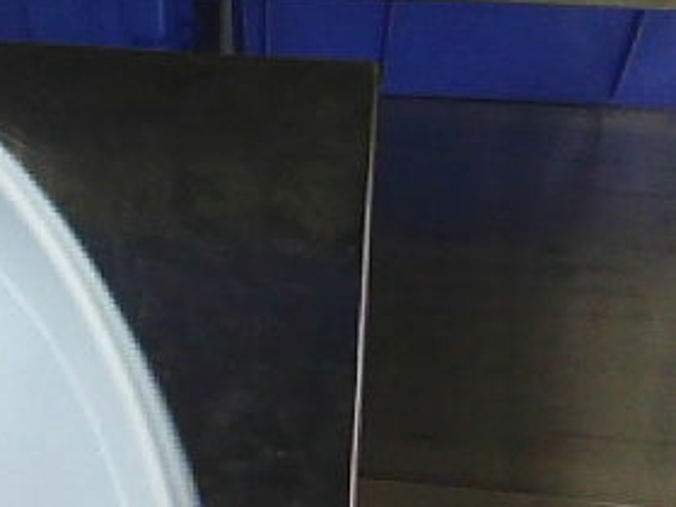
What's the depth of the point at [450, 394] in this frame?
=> 821 mm
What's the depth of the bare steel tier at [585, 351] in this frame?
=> 849 mm
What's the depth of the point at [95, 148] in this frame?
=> 412 mm
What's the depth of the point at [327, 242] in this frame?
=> 391 mm
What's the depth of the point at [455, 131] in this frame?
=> 964 mm
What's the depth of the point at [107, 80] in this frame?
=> 428 mm
